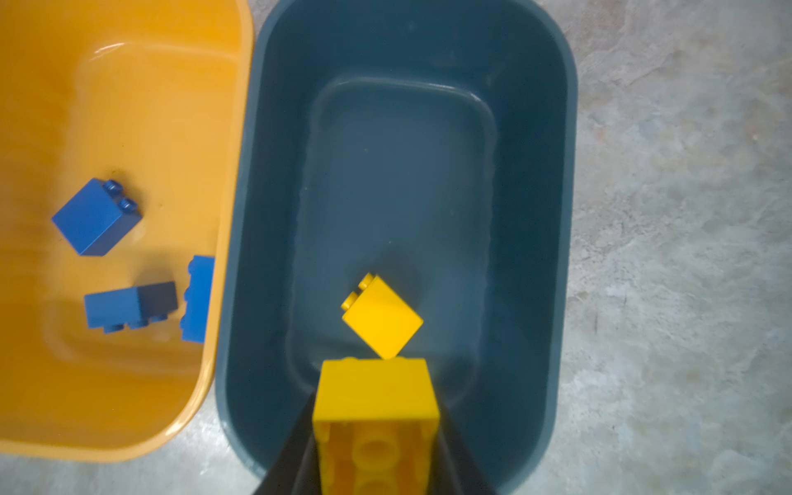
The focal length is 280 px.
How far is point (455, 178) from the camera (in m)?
0.20
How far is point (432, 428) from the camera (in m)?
0.07
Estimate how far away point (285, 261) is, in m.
0.19
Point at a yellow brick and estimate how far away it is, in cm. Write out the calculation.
Location: (375, 409)
Edge pixels: (313, 426), (437, 426)
Size in the image = 437 - 313 = 124 px
Real size ≈ 3.2 cm
Depth = focal length · real size / size in the image = 280 · 3.2 / 124 = 7.2 cm
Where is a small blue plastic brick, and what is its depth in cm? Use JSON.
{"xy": [97, 217], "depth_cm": 18.2}
